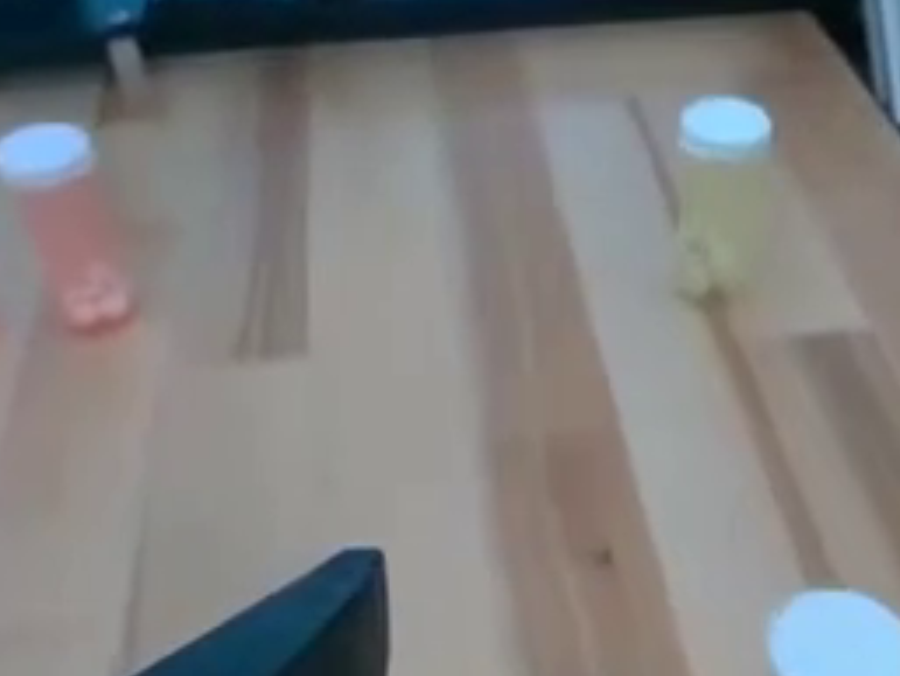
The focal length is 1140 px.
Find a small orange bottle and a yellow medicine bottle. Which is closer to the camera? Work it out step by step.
Small orange bottle: at (43, 155), depth ≈ 32.5 cm
Yellow medicine bottle: at (845, 653), depth ≈ 19.8 cm
Comparison: 19.8 < 32.5
Closer: yellow medicine bottle
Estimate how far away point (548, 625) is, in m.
0.28
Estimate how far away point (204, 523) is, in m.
0.30
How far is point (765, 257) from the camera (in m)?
0.39
